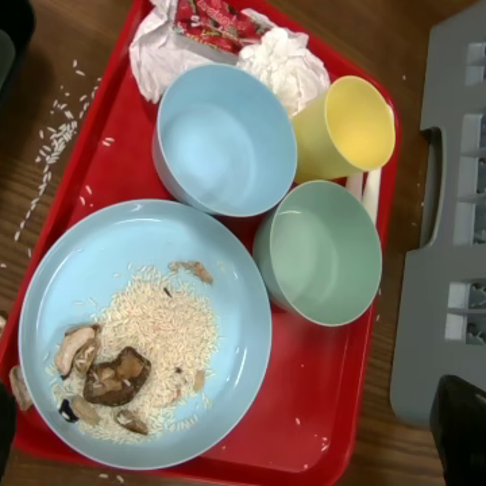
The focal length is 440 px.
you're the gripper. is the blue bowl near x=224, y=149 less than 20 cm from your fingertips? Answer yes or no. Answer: No
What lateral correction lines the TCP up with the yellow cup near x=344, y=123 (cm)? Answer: Right by 10.8 cm
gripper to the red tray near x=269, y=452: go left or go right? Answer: Right
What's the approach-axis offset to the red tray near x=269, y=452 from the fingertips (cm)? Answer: Approx. 17.5 cm
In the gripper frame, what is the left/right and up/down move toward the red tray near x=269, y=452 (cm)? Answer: Right by 3.8 cm, down by 23.8 cm
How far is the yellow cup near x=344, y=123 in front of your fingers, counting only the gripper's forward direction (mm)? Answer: Approx. 327 mm
